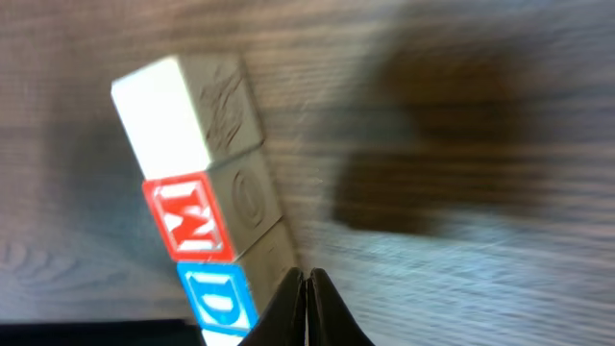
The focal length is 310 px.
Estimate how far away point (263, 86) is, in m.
0.105
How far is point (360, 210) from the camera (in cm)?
10.5
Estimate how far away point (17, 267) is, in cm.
25.2
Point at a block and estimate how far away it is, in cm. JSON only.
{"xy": [183, 100], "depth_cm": 8.4}
